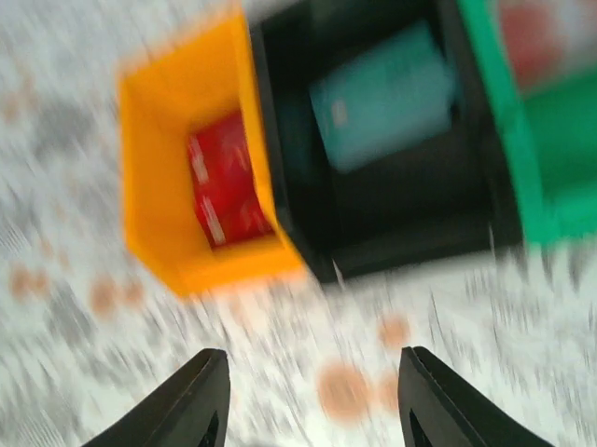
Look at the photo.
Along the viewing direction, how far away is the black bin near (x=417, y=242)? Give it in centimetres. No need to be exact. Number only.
21
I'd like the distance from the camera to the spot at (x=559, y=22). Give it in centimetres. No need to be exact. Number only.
21
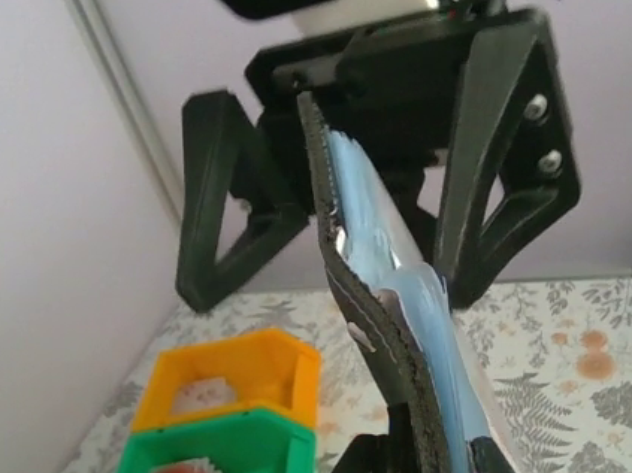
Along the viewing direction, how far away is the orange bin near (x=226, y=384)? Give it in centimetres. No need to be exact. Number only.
77
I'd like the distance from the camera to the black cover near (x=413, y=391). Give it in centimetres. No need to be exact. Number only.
8
